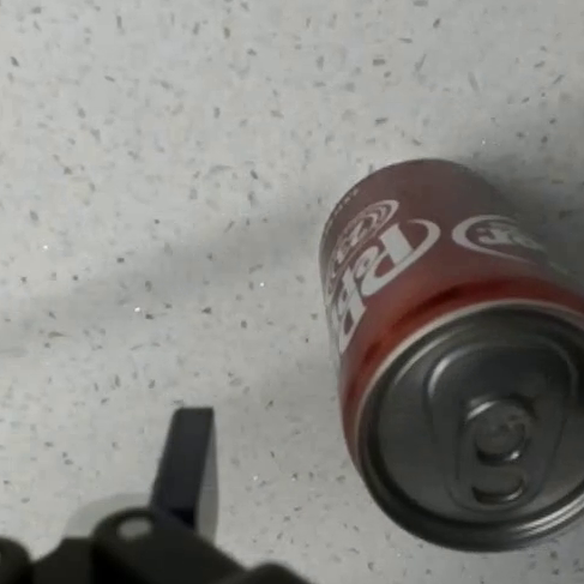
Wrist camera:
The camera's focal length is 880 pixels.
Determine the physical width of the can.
0.053 m
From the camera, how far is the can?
0.159 m
